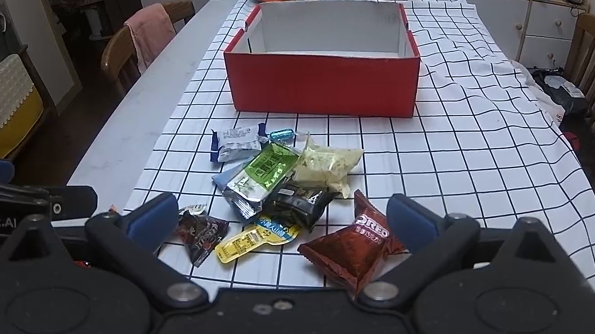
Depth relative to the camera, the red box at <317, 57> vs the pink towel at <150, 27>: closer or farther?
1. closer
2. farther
1
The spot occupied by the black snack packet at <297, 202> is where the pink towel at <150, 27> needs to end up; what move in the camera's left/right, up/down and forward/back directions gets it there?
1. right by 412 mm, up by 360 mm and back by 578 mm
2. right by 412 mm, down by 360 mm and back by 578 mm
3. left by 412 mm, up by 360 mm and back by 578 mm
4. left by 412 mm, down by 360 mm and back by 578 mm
2
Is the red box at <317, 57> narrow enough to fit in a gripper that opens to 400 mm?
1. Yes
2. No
1
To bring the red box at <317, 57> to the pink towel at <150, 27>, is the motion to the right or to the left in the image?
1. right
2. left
2
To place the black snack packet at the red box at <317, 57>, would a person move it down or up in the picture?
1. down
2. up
2
